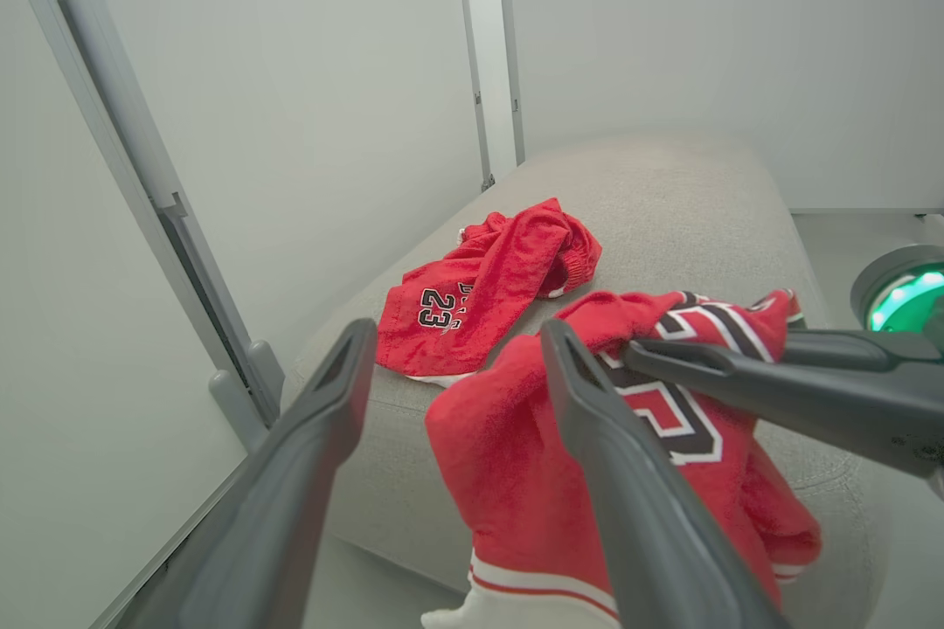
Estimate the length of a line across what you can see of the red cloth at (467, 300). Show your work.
Physical size ≈ 22.9 cm
Edges: (386, 366), (571, 217)
Apparent size = √((571 - 386)² + (366 - 217)²) = 238 px
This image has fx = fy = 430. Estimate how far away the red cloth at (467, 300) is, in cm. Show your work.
Depth = focal length · physical size / apparent size = 430 · 22.9 / 238 = 41.4 cm
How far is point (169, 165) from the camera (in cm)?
56.5
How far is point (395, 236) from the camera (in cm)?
105.5
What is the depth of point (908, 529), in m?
0.483
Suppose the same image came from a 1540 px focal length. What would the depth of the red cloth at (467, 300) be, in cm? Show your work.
Depth = focal length · physical size / apparent size = 1540 · 22.9 / 238 = 148.2 cm
